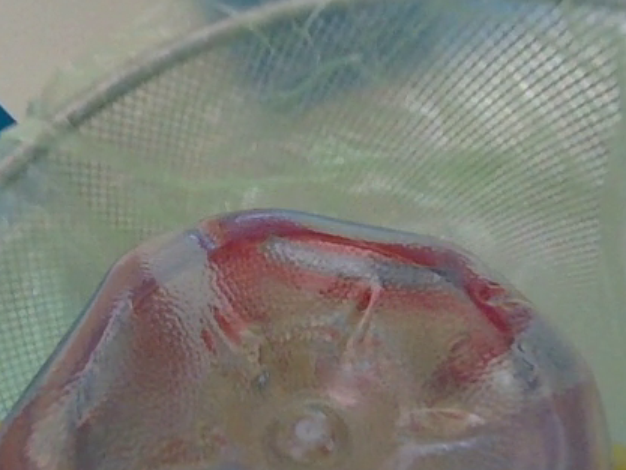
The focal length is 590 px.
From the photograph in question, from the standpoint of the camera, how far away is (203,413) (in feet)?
0.24

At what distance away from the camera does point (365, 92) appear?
194 millimetres

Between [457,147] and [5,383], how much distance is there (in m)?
0.17

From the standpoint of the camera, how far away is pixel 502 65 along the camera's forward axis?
0.569 feet

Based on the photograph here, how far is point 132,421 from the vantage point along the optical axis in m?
0.07

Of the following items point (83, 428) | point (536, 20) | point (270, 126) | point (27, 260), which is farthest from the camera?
point (270, 126)

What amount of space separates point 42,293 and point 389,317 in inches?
5.73

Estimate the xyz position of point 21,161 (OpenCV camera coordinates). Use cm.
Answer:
(-8.8, -2.2, 17.2)

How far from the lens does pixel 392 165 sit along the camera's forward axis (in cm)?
22.2

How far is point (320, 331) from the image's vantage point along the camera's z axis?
0.264ft

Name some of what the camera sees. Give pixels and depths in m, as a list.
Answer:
- red-tinted bottle [308, 427]: 0.074 m

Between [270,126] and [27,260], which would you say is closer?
[27,260]

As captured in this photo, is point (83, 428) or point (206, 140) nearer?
point (83, 428)

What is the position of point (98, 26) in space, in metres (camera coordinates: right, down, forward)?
(-0.106, -0.103, 0.282)

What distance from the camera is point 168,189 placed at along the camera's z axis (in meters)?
0.20

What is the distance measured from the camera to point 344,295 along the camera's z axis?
0.271 feet

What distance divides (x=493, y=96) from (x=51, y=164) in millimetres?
138
